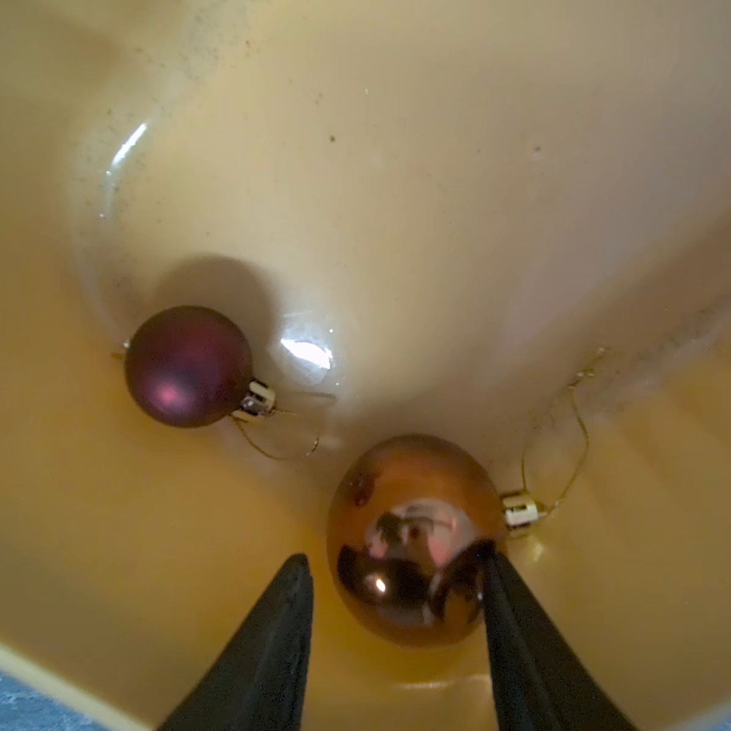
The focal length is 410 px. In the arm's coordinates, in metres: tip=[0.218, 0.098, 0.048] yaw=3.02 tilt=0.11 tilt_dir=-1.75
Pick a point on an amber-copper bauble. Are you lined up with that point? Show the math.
Amber-copper bauble: pixel (416, 516)
Going straight down, the gripper lands at: (403, 587)
Error right in the image ≈ 0.002 m
Error up in the image ≈ 0.015 m
Image right, in the arm's axes = (cos(yaw), sin(yaw)) = (cos(3.02), sin(3.02)) = (-0.993, 0.121)
Image up, in the arm's axes = (-sin(yaw), cos(yaw)) = (-0.121, -0.993)
Move = error right * image right + error up * image up = 0.002 * (-0.993, 0.121) + 0.015 * (-0.121, -0.993) = (-0.004, -0.015) m
Goal = tip + move = (0.218, 0.098) + (-0.004, -0.015) = (0.214, 0.083) m
Length of the move = sqrt((-0.004)^2 + (-0.015)^2) = 0.016 m
Lined up (within 0.02 m)? 0.016 < 0.02, so yes
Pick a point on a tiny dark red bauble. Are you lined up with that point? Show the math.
Tiny dark red bauble: pixel (188, 354)
Going straight down, the gripper lands at: (403, 587)
Error right in the image ≈ -0.058 m
Error up in the image ≈ 0.042 m
Image right, in the arm's axes = (cos(yaw), sin(yaw)) = (cos(3.02), sin(3.02)) = (-0.993, 0.121)
Image up, in the arm's axes = (-sin(yaw), cos(yaw)) = (-0.121, -0.993)
Move = error right * image right + error up * image up = -0.058 * (-0.993, 0.121) + 0.042 * (-0.121, -0.993) = (0.053, -0.049) m
Goal = tip + move = (0.218, 0.098) + (0.053, -0.049) = (0.271, 0.049) m
Length of the move = sqrt(0.053^2 + (-0.049)^2) = 0.072 m
Lined up (within 0.02 m)? 0.072 >= 0.02, so no
